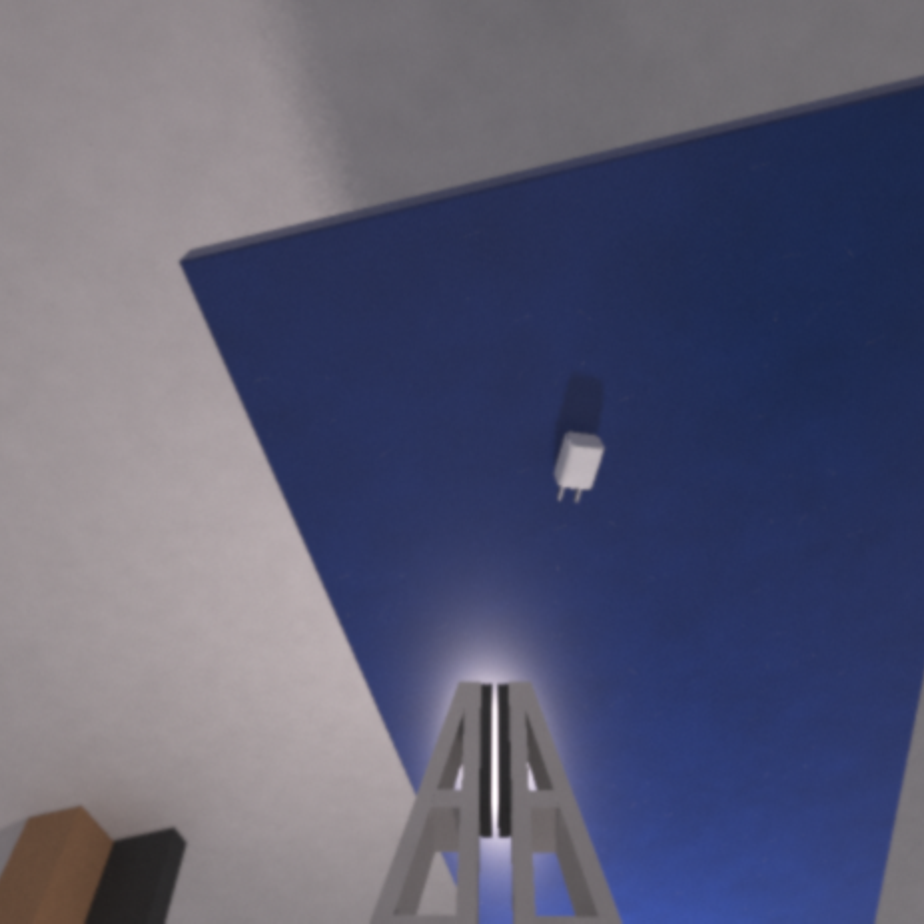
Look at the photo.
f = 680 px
Input: Side offset from my fingertips to the plug at pixel (577, 462)? Give it in cm. Roughly is fine.
Output: right 6 cm
Input: To center the gripper on pixel (689, 184), go left or right?
Output: right
Input: How far forward until the jaws are level with the plug at pixel (577, 462)? Give it in cm. Roughly is fine.
Output: 30 cm
Input: Q: fingertip offset to pixel (609, 236) in gripper frame? Give it in cm. Roughly is fine.
Output: right 7 cm, up 0 cm, forward 33 cm
Input: Is pixel (689, 184) higher or lower than the gripper's aim point in the wrist camera, and by what distance? Give it in cm. Roughly is fine.
Output: up 3 cm
Input: how far ahead along the gripper direction is pixel (689, 184)
Give it in cm. Roughly is fine.
Output: 33 cm
Input: How far from the camera would you say pixel (454, 446) is? Give it in cm. Roughly is fine.
Output: 47 cm
